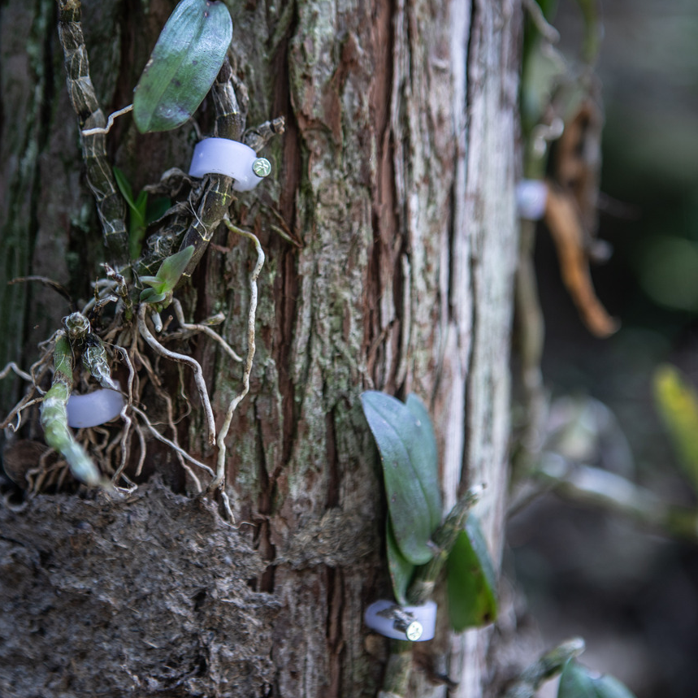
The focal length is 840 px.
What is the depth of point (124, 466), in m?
0.328
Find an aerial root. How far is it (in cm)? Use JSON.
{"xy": [247, 366], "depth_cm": 31.9}
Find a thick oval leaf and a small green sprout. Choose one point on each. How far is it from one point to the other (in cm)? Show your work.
Thick oval leaf: at (407, 472), depth ≈ 33.2 cm
Small green sprout: at (139, 211), depth ≈ 32.0 cm
Gap in the image plane ≈ 14.6 cm
Depth gap = 33.2 − 32.0 = 1.2 cm
Straight-line distance = √(gap in the image plane² + depth gap²) = √(14.6² + 1.2²) = 14.6 cm
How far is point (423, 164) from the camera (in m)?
0.349
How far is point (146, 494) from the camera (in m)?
0.320
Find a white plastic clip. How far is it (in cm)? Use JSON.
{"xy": [228, 162], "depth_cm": 29.4}
